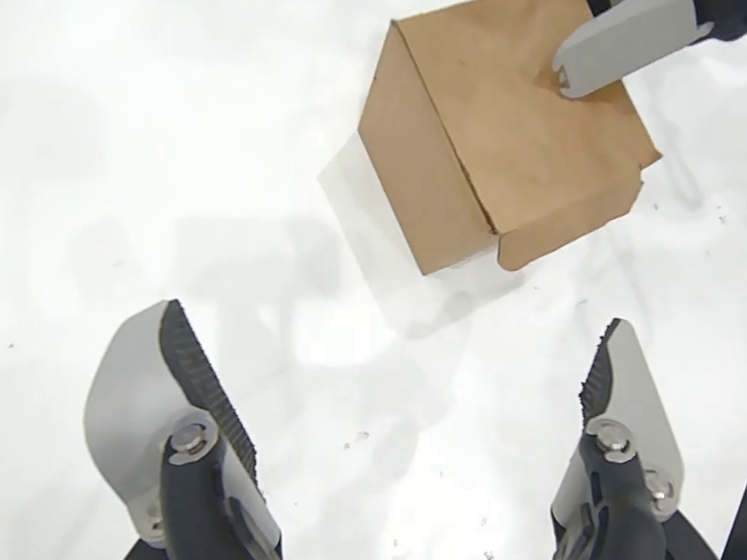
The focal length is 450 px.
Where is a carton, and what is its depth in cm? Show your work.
Location: (501, 125)
Opposite edges: (445, 8), (556, 249)
Size in pixels = sqrt((556 - 445)^2 + (249 - 8)^2) = 265 px
Real size: about 9.7 cm
Depth = focal length * real size / size in pixels = 450 * 9.7 / 265 = 16.5 cm
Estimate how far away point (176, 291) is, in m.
0.196
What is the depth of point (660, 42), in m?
0.152
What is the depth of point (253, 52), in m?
0.213
